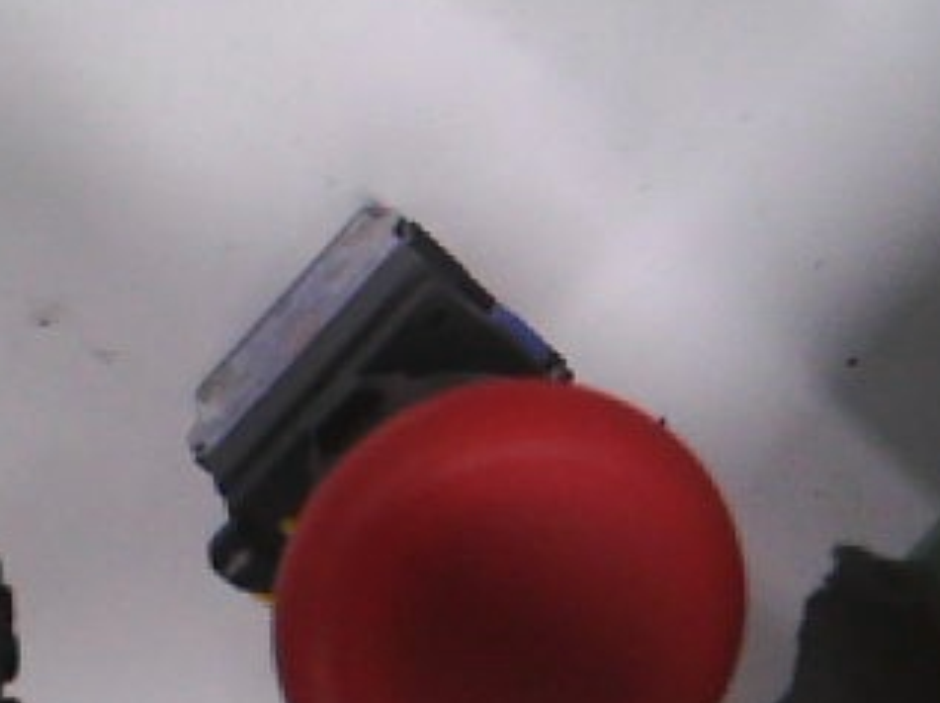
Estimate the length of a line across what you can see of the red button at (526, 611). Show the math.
Actual span ≈ 3.8 cm
Edge pixels: (277, 611), (742, 611)
Apparent span = 742 - 277 = 465 px
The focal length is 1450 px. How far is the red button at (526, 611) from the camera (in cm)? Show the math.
Depth = focal length × actual span / apparent span = 1450 × 3.8 / 465 = 11.8 cm
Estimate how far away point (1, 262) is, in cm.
17.5
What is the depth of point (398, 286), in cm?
15.4
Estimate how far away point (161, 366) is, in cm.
18.2
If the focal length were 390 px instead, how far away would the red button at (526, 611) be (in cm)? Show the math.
Depth = focal length × actual span / apparent span = 390 × 3.8 / 465 = 3.2 cm
